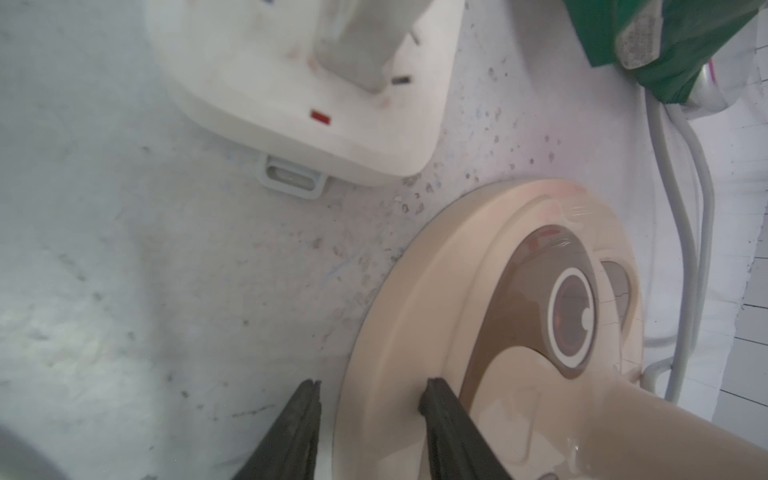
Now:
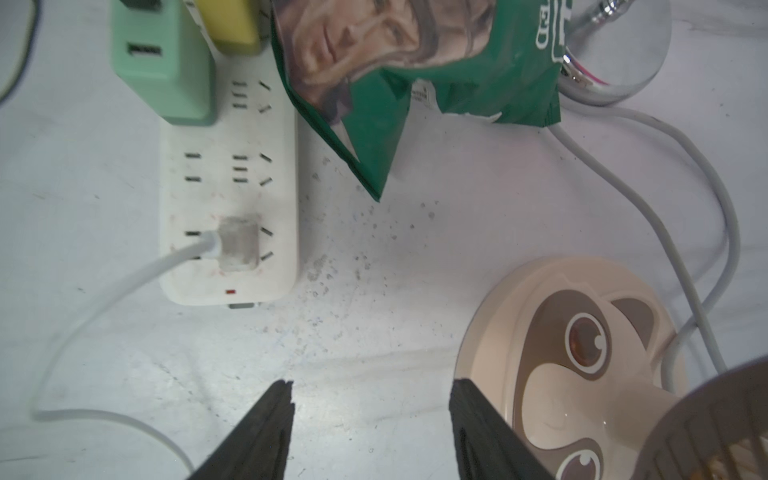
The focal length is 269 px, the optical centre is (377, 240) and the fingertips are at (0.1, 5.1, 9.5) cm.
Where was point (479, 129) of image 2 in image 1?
[610, 73]
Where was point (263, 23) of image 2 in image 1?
out of view
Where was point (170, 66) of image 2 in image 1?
out of view
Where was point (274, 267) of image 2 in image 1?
[409, 108]
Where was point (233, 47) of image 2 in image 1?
out of view
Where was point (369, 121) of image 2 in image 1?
out of view
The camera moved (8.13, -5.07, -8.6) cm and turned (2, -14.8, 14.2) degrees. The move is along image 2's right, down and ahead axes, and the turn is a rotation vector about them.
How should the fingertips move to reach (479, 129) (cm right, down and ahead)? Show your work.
In image 1: (610, 73)
Lens distortion: small
With the camera's turn undone = (610, 73) rotated by (-2, 14.8, -14.2) degrees = (690, -36)
Disparity in x = 690 − 479 = 211 px
Pixels from centre = 690 − 377 = 313 px
Depth = (focal length × move right − pixels from centre × move ahead) ÷ disparity = (269 × 8.13 − 313 × (-8.6)) ÷ 211 = (2186.97 − (-2691.8)) ÷ 211 = 4878.77 ÷ 211 = 23.1 cm
Right of the camera ≈ 8.8 cm
Down from the camera ≈ -8.9 cm
Offset = (right, down, depth) − fingertips = (8.8, -8.9, 23.1) − (0.1, 5.1, 9.5) = (8.7, -14.0, 13.6) cm
Between the fingers? no
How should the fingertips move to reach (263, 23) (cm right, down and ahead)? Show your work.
In image 1: out of view, so can't triangulate
Depth ≈ 16.3 cm
Right of the camera ≈ -6.9 cm
Down from the camera ≈ -12.3 cm
Offset = (right, down, depth) − fingertips = (-6.9, -12.3, 16.3) − (0.1, 5.1, 9.5) = (-7.0, -17.4, 6.8) cm
Between the fingers? no
